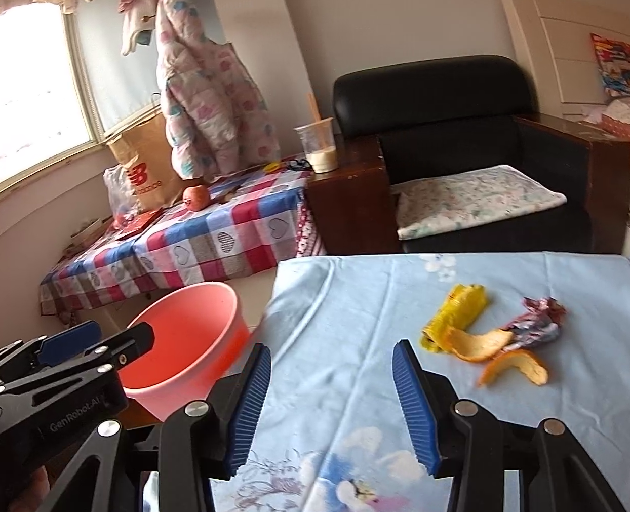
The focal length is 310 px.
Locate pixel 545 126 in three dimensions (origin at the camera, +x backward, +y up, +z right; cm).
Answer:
(-71.4, 41.4, 70.6)

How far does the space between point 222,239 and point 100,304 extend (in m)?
0.657

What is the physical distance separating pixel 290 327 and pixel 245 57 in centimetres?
118.6

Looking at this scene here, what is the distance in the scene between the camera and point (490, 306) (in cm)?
30.7

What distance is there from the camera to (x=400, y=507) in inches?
6.49

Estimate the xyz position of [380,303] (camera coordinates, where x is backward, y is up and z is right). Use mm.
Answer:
(-374, -58, 80)

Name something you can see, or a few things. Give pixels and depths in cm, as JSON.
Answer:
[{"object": "crumpled purple-silver wrapper", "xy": [539, 324], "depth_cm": 23.3}, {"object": "light blue floral cloth", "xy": [583, 403], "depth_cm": 16.7}, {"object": "crumpled yellow wrapper", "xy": [457, 314], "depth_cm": 29.2}, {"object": "checked-cloth table", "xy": [187, 243], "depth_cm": 81.8}, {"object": "black armchair", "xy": [471, 148], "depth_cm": 98.4}, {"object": "plastic cup", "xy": [317, 142], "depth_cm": 69.9}]

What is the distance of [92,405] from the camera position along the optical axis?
91 millimetres

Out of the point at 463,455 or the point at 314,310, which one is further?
the point at 314,310

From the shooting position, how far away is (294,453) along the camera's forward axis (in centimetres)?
23.3

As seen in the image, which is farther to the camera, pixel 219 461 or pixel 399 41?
pixel 399 41

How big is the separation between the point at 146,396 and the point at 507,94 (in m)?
1.377

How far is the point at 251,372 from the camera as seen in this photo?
0.323 ft

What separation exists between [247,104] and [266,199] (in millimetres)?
567

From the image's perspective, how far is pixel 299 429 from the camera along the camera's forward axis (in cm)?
25.4

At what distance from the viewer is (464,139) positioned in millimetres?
985

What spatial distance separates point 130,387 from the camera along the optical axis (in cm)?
36.1
